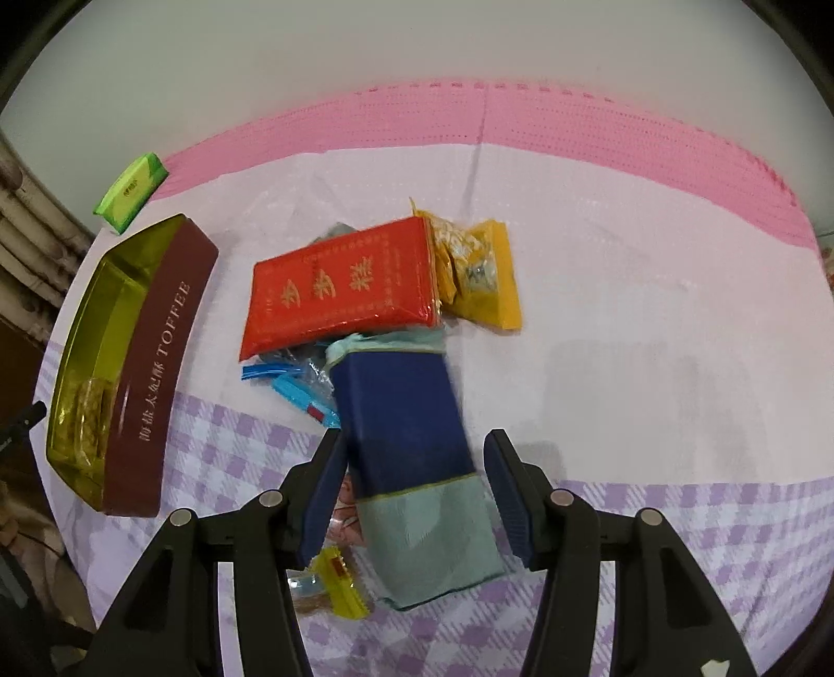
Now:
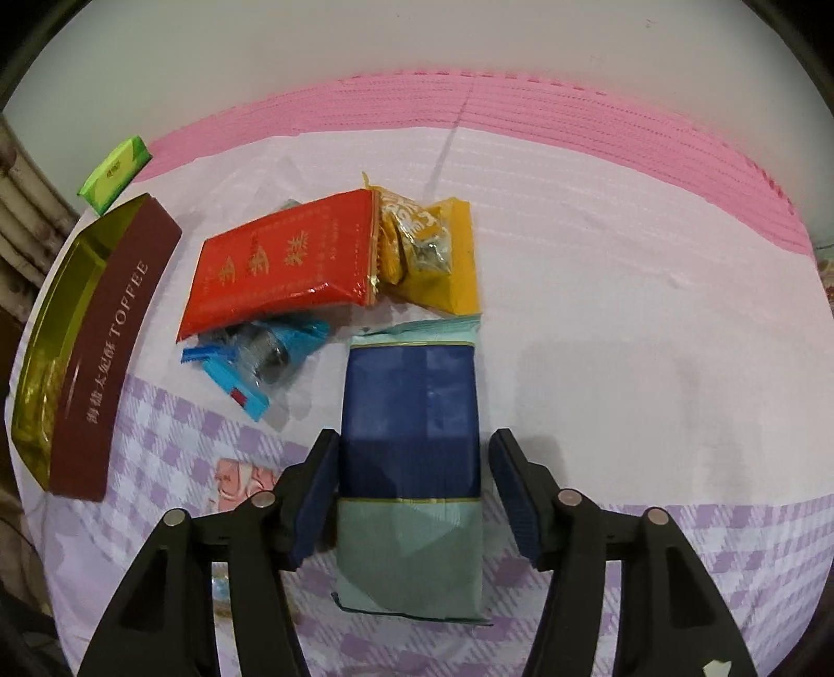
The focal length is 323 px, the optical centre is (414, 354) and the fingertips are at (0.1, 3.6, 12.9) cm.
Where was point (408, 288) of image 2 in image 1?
[460, 306]
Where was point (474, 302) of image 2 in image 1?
[518, 318]
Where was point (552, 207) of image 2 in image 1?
[574, 221]
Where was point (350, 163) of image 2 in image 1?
[383, 181]
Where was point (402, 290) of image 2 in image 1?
[454, 308]
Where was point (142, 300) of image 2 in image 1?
[186, 320]
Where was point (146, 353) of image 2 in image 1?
[198, 372]
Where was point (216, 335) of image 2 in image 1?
[280, 354]
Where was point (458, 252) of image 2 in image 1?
[502, 273]
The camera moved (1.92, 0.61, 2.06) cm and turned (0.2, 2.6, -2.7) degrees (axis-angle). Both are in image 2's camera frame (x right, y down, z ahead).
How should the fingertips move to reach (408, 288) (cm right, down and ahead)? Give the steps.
Same point in image 1: (460, 306)
Lens distortion: small
With the camera's turn undone = (460, 306) rotated by (-0.2, -2.6, 2.7) degrees = (447, 309)
Disparity in x = 447 - 408 = 39 px
Pixels from centre = 447 - 414 = 33 px
Depth = (focal length · move right - pixels from centre · move ahead) / disparity = (323 · 1.92 - 33 · 2.06) / 39 = (620.16 - 67.98) / 39 = 552.18 / 39 = 14.2 cm
Right of the camera = (x - centre x) · depth / focal length = (408 - 414) · 14.2 / 323 = -0.3 cm
Down from the camera = (y - centre y) · depth / focal length = (288 - 354) · 14.2 / 323 = -2.9 cm
Offset = (right, down, depth) - fingertips = (-0.3, -2.9, 14.2) - (0.1, 3.6, 12.9) = (-0.4, -6.5, 1.3) cm
Would closing now pinch that exact spot? no
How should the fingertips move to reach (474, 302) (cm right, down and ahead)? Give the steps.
Same point in image 1: (518, 318)
Lens distortion: too large to triangulate
Depth ≈ 13.6 cm
Right of the camera = (x - centre x) · depth / focal length = (474 - 414) · 13.6 / 323 = 2.5 cm
Down from the camera = (y - centre y) · depth / focal length = (302 - 354) · 13.6 / 323 = -2.2 cm
Offset = (right, down, depth) - fingertips = (2.5, -2.2, 13.6) - (0.1, 3.6, 12.9) = (2.4, -5.8, 0.7) cm
Would closing now pinch that exact spot? no
